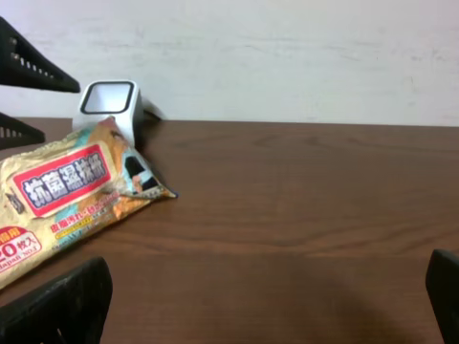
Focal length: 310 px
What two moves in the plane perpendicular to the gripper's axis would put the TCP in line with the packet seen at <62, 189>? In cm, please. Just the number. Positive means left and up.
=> [20.4, -7.6]
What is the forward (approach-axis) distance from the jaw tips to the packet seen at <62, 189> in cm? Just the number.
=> 20.2
